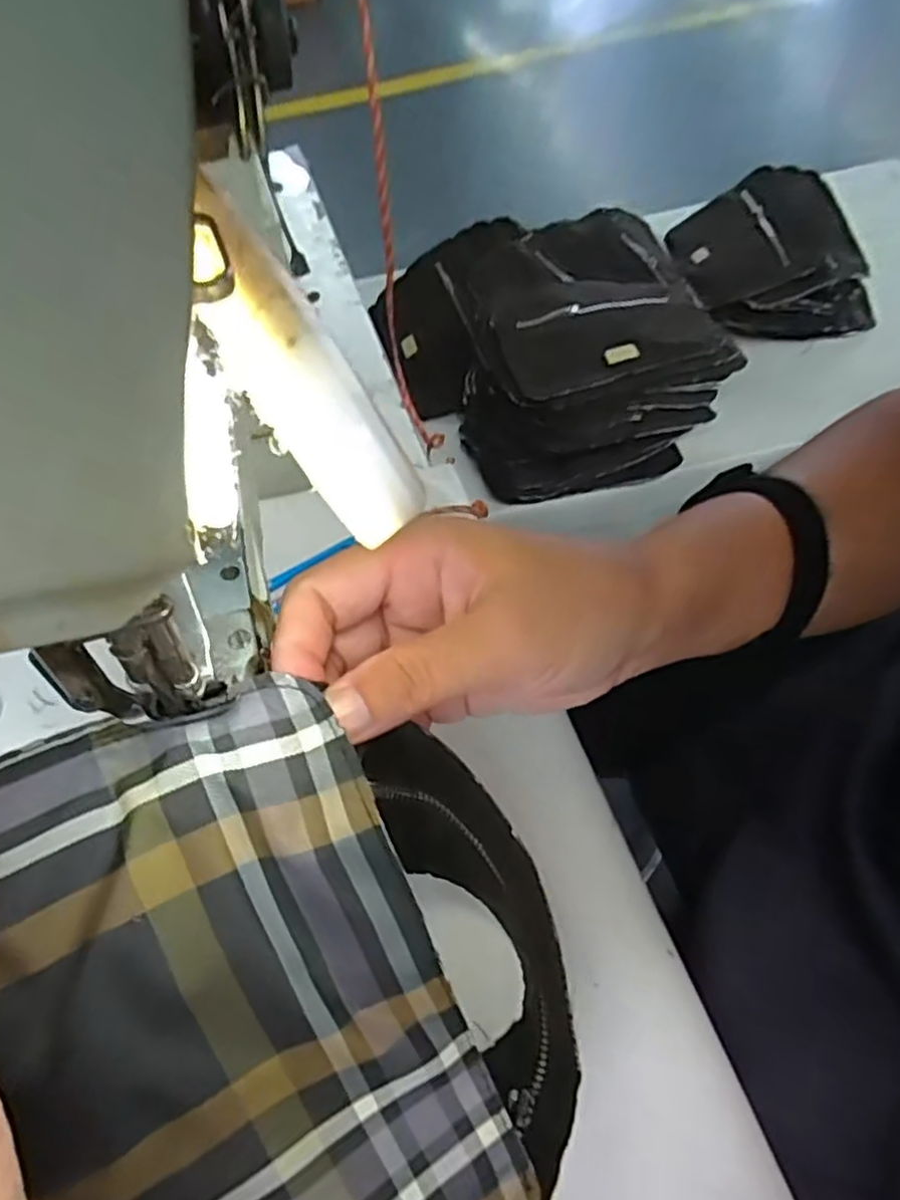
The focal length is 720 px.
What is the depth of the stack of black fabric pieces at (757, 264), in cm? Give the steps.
Opposite edges: (669, 253), (864, 254)
True size ~ 22.3 cm
Size in pixels = sqrt((864 - 669)**2 + (254 - 253)**2) = 195 px
Distance = focal length * true size / size in pixels = 720 * 22.3 / 195 = 82.3 cm
